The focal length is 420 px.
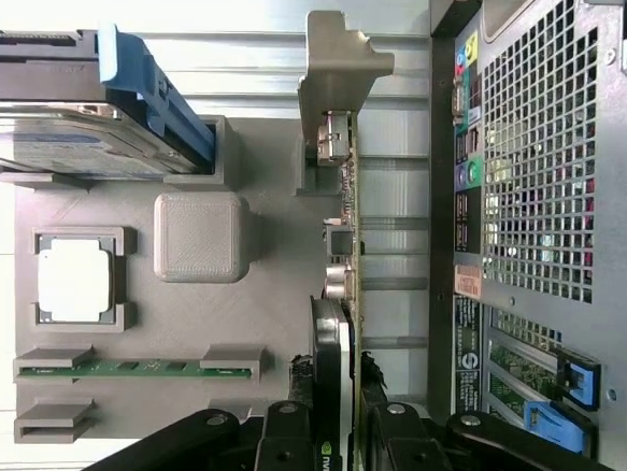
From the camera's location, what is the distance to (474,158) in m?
0.237

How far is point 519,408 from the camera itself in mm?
217

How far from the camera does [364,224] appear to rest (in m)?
0.281

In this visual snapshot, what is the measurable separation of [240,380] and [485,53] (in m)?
0.237

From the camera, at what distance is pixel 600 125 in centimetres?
13.7

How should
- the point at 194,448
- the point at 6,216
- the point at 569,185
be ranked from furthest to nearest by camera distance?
the point at 6,216, the point at 569,185, the point at 194,448

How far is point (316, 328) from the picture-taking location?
0.448 ft

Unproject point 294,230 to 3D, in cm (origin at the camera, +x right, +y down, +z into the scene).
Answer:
(-1.2, -0.3, 27.3)

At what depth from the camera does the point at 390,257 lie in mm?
281

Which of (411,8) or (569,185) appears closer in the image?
(569,185)

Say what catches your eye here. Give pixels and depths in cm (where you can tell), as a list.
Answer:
- silver bracket (341, 77)
- tray (278, 266): 27.2 cm
- gpu (347, 275): 14.7 cm

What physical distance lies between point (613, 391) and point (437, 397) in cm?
14.8

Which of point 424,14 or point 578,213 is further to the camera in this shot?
point 424,14

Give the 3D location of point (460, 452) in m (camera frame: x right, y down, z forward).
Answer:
(0.034, 0.050, 0.095)

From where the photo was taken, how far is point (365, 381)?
5.31 inches

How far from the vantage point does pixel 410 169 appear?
0.280m

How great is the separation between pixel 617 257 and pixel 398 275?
0.518ft

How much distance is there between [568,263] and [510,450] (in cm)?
9.0
